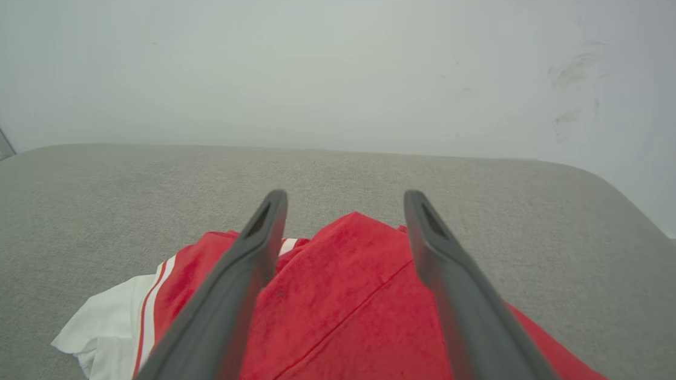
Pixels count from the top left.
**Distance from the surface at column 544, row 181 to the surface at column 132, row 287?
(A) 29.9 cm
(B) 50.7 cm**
B

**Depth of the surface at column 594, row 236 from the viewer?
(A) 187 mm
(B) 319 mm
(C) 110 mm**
B

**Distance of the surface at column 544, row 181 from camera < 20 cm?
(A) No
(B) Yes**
A

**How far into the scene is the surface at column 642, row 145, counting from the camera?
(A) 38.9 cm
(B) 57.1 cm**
B

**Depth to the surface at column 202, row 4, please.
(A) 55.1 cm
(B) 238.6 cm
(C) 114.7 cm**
A

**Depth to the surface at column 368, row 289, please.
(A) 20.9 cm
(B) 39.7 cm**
A

